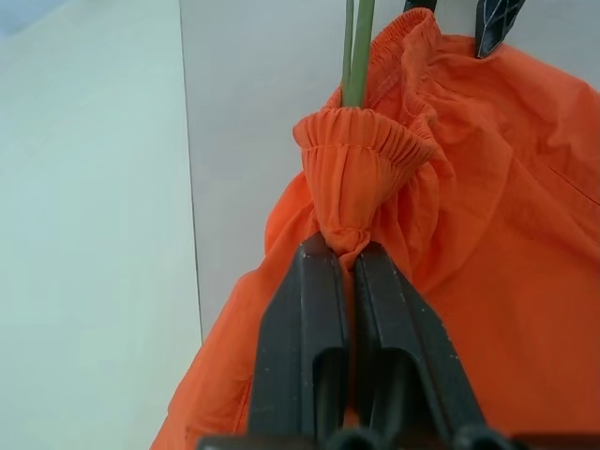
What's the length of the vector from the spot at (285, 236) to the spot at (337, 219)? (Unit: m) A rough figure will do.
0.03 meters
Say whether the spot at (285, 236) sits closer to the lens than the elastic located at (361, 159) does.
No
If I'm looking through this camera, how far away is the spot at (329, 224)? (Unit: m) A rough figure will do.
0.08 meters
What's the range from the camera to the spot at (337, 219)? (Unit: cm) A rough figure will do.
8 centimeters
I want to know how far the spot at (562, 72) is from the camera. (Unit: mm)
224 millimeters
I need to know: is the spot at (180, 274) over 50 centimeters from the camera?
No
